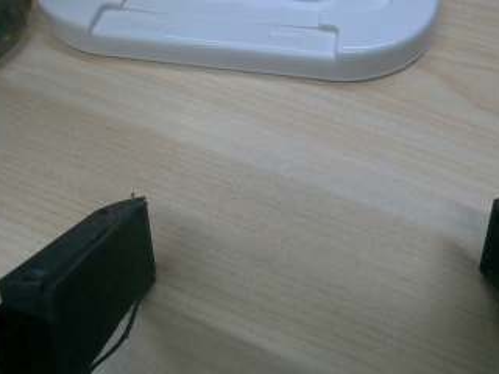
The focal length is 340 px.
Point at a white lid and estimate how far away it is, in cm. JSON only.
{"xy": [322, 39], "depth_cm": 12.6}
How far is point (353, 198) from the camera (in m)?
0.11
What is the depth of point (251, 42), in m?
0.13
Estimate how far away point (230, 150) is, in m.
0.12
